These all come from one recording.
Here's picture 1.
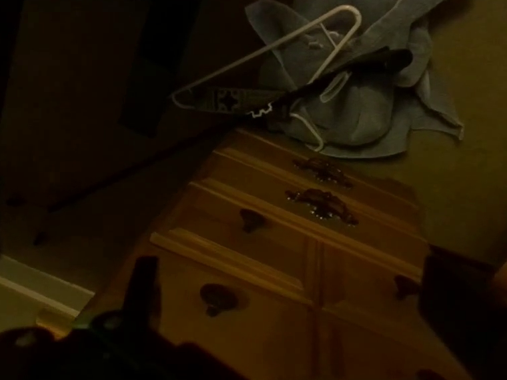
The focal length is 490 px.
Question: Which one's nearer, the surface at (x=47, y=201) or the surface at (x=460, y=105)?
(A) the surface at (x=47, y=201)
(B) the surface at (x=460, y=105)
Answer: B

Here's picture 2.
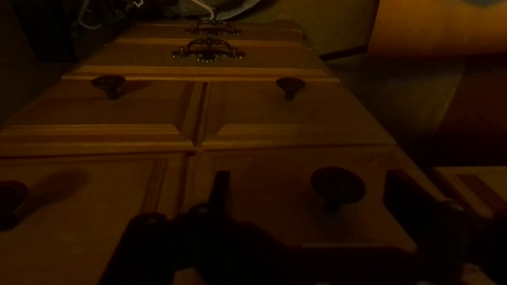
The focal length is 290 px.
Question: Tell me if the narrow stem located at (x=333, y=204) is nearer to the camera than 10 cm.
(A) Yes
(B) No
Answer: B

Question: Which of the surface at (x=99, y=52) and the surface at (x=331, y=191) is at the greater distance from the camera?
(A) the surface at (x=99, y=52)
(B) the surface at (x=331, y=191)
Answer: A

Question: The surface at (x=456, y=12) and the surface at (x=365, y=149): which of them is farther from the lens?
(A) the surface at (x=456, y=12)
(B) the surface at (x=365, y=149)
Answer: A

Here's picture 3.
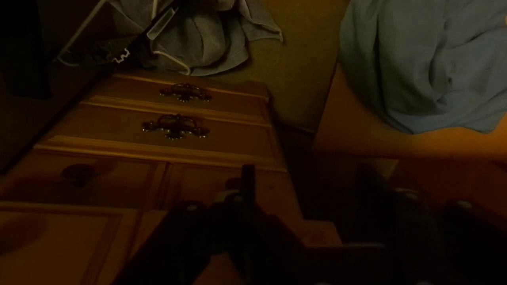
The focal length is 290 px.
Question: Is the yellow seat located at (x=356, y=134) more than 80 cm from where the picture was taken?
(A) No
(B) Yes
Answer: A

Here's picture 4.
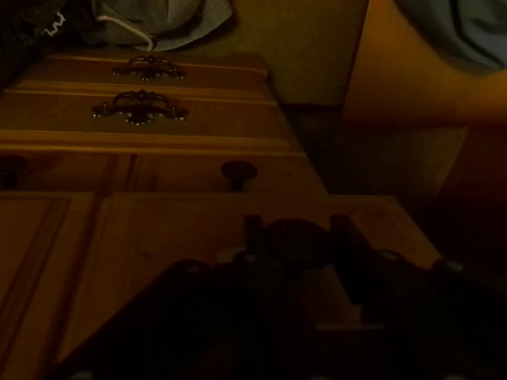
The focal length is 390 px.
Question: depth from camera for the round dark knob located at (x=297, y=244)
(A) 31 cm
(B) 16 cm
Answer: B

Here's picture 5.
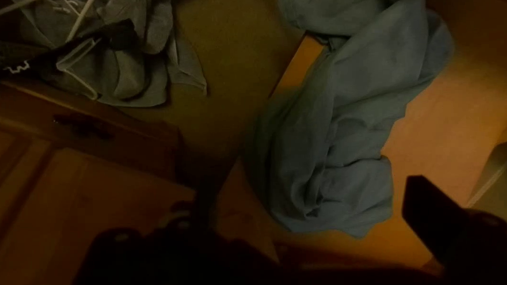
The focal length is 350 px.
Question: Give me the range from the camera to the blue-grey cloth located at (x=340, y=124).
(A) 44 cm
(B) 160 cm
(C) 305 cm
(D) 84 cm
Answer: A

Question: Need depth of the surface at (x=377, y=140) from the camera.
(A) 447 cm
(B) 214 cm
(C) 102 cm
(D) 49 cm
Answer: D

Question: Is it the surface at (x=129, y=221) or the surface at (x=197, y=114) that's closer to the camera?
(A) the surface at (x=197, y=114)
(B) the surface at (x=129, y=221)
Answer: B

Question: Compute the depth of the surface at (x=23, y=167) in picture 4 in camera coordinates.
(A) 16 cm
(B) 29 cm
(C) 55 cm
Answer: B

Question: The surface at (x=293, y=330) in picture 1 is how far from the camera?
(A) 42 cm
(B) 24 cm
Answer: A

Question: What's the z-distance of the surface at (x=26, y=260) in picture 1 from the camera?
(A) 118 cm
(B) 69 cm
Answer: A

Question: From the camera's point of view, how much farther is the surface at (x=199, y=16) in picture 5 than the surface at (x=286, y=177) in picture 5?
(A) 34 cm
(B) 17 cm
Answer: A

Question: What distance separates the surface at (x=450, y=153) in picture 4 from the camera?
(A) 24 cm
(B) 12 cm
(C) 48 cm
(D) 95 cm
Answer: D

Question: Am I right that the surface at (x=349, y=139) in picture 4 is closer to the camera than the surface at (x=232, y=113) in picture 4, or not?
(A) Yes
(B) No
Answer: B

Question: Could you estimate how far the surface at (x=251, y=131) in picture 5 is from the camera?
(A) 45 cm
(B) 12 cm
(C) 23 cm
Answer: A

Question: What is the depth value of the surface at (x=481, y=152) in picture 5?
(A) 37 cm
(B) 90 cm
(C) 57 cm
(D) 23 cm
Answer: C

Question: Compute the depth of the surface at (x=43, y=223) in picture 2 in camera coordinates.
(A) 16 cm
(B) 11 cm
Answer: A

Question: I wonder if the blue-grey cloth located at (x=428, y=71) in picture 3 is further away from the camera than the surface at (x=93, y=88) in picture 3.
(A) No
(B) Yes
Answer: A

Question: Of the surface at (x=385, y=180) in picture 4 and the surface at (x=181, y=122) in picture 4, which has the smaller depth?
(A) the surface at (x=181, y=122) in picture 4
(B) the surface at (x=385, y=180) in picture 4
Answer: A

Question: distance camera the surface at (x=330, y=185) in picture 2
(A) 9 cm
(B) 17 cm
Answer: B

